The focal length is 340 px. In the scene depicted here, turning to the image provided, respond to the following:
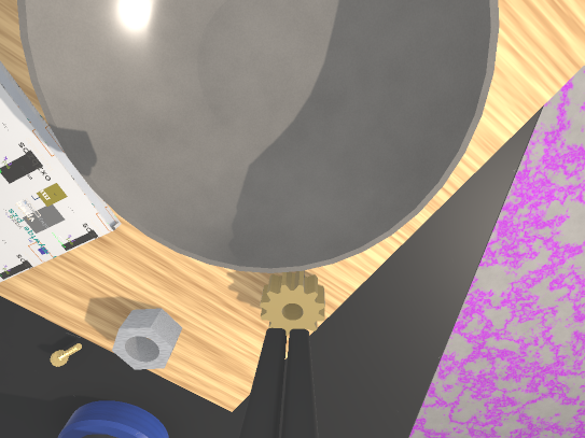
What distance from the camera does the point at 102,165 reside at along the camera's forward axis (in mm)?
166

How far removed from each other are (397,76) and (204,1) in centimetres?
10.1

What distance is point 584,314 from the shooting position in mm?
1162

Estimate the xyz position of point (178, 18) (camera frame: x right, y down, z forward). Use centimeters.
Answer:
(-5.6, -9.9, 17.2)

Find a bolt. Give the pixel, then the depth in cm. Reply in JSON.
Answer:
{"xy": [64, 355], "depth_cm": 27.0}

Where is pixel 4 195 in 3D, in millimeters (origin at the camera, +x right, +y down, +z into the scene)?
(-172, -14, 211)

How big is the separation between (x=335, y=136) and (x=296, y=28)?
57mm

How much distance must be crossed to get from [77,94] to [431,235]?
20.8 cm

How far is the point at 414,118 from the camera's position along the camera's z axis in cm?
16.8

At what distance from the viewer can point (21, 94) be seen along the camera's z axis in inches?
7.73

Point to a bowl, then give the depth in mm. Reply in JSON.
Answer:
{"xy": [262, 96], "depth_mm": 187}

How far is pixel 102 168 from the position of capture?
166 mm

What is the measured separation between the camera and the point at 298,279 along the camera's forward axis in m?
0.22

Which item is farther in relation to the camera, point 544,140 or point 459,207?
point 544,140

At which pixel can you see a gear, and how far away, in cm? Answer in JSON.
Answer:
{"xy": [293, 294], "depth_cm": 22.1}

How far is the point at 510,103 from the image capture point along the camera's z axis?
186 millimetres

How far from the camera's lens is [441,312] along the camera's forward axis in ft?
0.81

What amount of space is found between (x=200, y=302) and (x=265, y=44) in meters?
0.18

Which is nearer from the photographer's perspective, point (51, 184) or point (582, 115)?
point (51, 184)

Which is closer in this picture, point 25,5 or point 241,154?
point 25,5

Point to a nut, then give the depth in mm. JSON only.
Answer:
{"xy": [143, 348], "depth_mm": 261}
